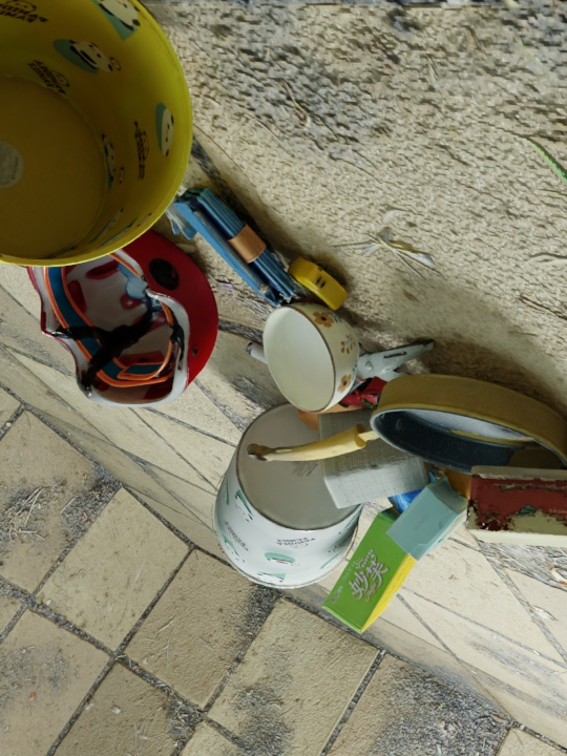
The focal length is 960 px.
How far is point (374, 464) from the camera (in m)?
1.07
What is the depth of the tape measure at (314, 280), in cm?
93.5
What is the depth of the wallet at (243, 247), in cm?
94.7
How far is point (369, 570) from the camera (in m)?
1.36
